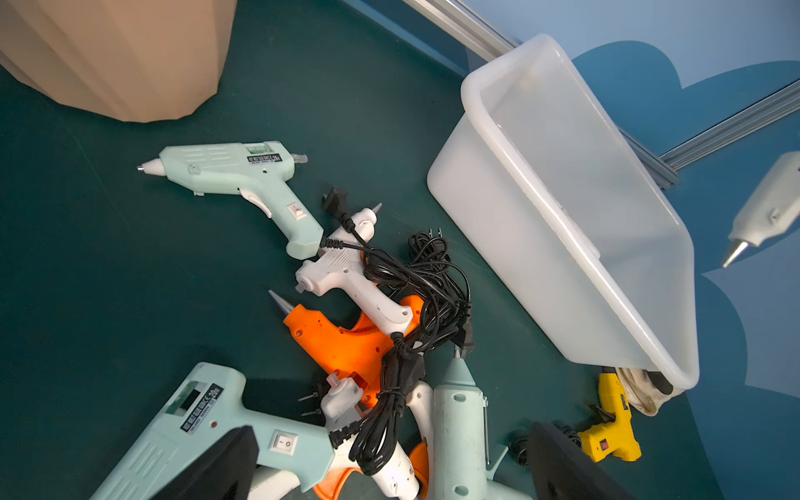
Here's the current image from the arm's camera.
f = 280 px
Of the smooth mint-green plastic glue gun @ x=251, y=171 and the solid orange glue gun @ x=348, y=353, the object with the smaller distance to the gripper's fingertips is the solid orange glue gun.
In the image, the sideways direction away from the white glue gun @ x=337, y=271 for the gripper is right.
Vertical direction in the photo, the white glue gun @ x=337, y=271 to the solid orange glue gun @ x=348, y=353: down.
